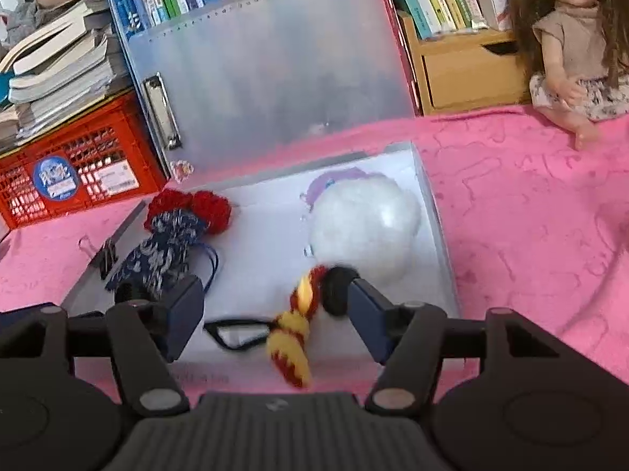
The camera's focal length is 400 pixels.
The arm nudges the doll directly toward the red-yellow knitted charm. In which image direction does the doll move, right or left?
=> Left
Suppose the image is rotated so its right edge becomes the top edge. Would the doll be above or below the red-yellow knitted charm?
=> Above
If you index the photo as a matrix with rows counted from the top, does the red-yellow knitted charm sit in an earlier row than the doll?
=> No
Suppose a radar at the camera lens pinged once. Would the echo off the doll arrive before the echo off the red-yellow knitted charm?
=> No
